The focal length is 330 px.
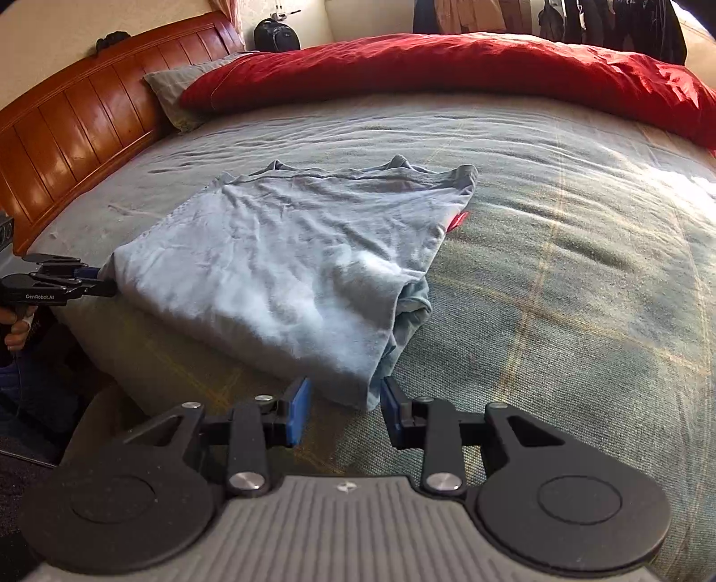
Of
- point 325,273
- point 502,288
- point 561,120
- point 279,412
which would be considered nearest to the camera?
point 279,412

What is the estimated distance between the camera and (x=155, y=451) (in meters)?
0.060

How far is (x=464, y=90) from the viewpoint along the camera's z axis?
0.630 m

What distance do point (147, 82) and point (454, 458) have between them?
5.554ft

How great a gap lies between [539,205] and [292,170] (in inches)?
12.99

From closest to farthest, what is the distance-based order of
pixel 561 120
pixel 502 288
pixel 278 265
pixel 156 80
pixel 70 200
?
1. pixel 502 288
2. pixel 278 265
3. pixel 561 120
4. pixel 70 200
5. pixel 156 80

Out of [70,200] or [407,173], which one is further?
[70,200]

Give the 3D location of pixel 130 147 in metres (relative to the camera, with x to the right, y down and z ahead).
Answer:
(-0.918, -0.682, 1.082)

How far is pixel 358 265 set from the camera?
22.7 centimetres

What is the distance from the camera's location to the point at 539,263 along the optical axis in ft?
0.741

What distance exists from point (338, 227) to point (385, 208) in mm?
49

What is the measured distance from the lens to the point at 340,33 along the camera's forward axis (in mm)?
2075

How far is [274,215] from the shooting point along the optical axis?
354 millimetres

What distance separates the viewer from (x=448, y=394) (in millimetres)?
186

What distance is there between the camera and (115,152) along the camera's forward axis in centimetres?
103.4

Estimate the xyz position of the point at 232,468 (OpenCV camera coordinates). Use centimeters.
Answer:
(-2.4, 3.3, 6.1)

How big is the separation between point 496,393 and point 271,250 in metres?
0.222

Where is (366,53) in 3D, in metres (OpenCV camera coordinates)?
(0.056, -0.704, 0.725)

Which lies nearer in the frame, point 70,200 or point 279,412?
point 279,412

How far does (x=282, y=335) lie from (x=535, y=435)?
0.168 m

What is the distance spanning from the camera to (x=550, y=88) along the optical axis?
513 mm

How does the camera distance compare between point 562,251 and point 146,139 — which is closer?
point 562,251

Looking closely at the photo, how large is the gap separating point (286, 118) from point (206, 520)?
0.930 metres
